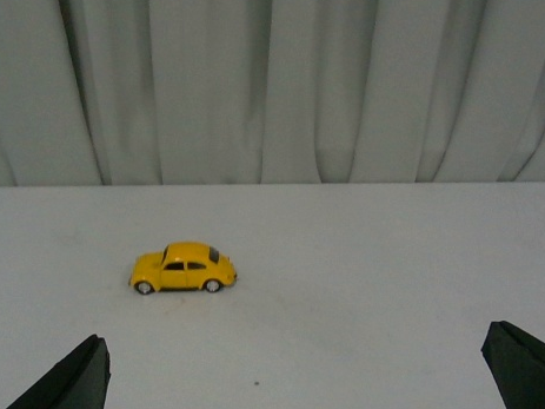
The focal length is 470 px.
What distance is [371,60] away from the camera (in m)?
0.613

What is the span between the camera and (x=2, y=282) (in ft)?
1.704

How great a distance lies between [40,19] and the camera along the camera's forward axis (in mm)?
552

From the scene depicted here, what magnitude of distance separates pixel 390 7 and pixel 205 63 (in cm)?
23.1

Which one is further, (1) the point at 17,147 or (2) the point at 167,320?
(1) the point at 17,147

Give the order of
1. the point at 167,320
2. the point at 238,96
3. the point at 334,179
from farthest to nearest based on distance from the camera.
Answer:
the point at 334,179
the point at 238,96
the point at 167,320

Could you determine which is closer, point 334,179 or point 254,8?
point 254,8

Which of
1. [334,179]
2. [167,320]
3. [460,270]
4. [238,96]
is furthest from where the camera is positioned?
[334,179]

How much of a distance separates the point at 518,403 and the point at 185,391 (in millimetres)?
352

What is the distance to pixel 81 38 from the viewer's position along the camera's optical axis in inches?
22.99

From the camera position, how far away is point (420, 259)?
1.930 feet

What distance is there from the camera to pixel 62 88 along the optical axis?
59.8cm

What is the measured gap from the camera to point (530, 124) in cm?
68.9

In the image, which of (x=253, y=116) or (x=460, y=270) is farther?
(x=253, y=116)

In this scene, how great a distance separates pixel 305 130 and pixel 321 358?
0.328 metres

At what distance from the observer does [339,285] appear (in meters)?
0.534

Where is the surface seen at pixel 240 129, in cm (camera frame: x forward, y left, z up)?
(65.3, 4.5, 10.3)

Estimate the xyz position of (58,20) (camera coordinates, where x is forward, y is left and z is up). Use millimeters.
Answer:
(560, 259, 222)

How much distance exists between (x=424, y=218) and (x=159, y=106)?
1.311 feet

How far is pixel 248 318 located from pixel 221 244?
0.148 m

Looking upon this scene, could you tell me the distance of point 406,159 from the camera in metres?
0.684

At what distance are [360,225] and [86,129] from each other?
0.403 meters

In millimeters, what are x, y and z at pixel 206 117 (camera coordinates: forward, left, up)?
(637, 90, 117)
